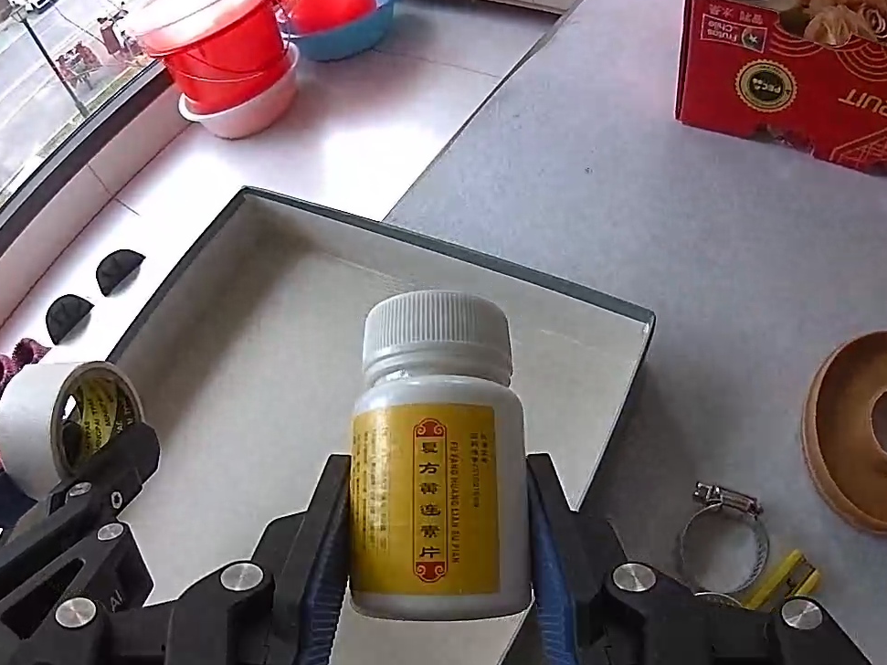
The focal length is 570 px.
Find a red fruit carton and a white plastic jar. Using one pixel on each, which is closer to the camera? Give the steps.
Red fruit carton: pixel (857, 107), depth ≈ 22.2 cm
White plastic jar: pixel (441, 515), depth ≈ 9.2 cm
Depths: 9.2 < 22.2
Closer: white plastic jar
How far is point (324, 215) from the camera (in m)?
0.251
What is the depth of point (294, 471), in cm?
21.8
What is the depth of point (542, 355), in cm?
22.6
